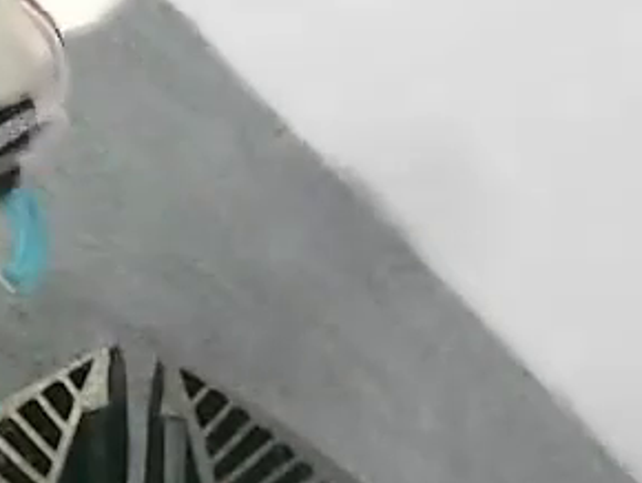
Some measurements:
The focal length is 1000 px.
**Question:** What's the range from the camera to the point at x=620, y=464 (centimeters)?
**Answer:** 55.7 centimeters

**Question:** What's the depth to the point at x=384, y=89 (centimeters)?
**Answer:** 57.2 centimeters

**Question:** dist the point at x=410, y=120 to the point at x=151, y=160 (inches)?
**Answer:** 6.0 inches

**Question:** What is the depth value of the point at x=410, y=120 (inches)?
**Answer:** 22.5 inches

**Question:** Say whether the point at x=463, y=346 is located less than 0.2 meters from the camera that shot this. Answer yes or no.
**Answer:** no

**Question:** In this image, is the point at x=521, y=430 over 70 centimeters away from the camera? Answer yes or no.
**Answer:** no

